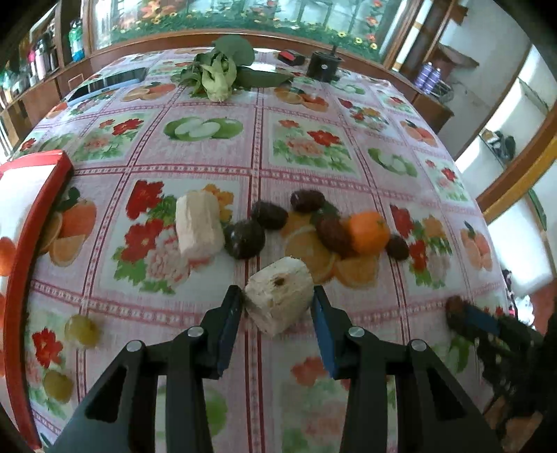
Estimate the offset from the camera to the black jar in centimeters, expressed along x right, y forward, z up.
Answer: (9.3, 31.1, 33.0)
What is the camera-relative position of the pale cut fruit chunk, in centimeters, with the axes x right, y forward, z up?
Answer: (0.1, 10.2, -3.1)
